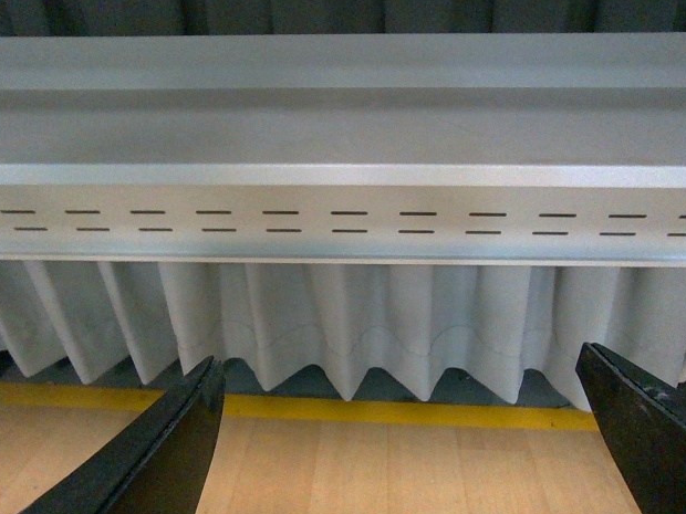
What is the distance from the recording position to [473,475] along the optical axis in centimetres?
67.9

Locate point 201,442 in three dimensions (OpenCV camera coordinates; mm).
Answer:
(-28, 37, 87)

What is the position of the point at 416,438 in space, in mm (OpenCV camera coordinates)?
(123, 305, 733)

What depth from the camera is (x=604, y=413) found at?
0.089 m

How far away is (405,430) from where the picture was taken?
745mm

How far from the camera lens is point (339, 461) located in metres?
0.700

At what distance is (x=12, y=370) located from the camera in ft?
2.848

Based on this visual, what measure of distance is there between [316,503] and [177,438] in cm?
66.1

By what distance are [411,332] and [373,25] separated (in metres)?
0.465

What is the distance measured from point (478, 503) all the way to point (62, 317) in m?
0.746

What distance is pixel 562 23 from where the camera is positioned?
1.849 ft

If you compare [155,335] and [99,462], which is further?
[155,335]

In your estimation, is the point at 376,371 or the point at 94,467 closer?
the point at 94,467

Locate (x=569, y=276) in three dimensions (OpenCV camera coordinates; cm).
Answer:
(34.9, 3.1, 67.3)

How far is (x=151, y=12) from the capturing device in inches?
24.16

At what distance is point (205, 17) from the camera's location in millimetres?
597

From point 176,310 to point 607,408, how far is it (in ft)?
2.311

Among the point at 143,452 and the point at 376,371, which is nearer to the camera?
the point at 143,452

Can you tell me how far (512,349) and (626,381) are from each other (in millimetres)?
684

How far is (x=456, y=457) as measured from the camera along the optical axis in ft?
2.309

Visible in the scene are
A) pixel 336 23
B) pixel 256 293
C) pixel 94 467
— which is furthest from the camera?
pixel 256 293

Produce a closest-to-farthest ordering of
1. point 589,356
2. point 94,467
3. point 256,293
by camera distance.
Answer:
point 94,467 < point 589,356 < point 256,293

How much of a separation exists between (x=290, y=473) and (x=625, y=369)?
69.5cm
